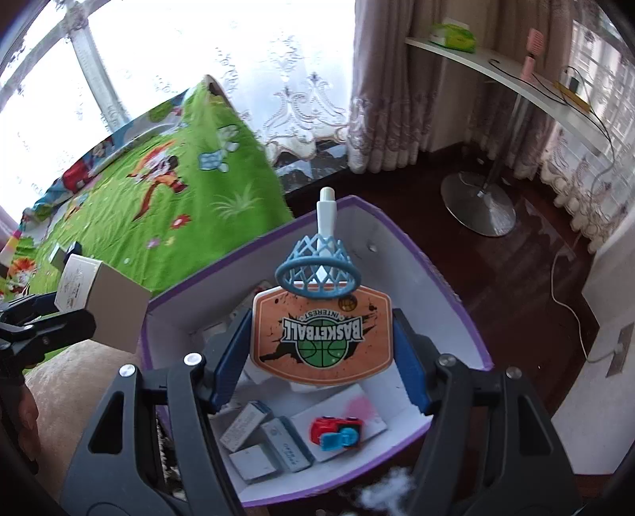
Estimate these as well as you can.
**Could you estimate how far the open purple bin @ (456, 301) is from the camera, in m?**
It's about 0.202 metres away.

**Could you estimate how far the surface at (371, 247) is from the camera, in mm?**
Maybe 328 millimetres.

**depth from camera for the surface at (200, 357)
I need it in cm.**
Approximately 7.3 centimetres.

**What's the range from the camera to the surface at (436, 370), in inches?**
Roughly 2.8 inches from the viewpoint.

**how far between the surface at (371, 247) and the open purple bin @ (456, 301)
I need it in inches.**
Somewhere around 5.8 inches.

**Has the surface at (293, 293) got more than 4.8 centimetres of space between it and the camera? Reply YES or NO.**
YES

